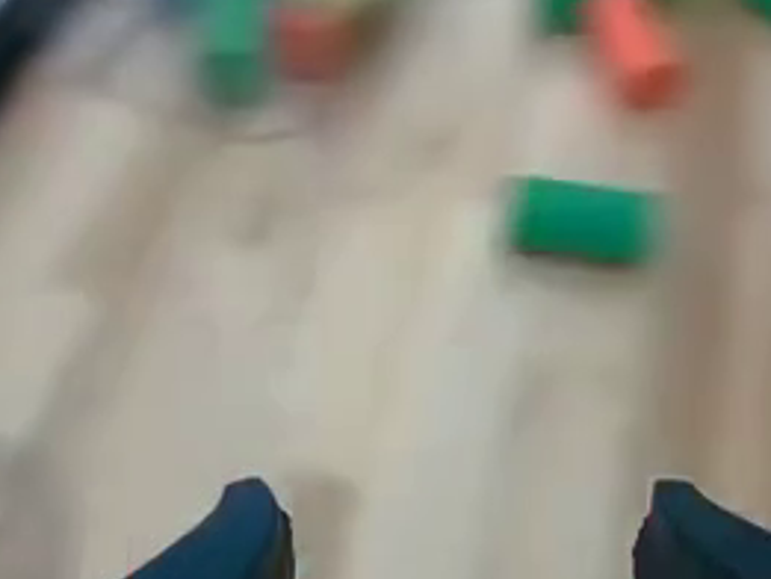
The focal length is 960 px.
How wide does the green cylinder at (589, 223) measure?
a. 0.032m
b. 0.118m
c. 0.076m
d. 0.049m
a

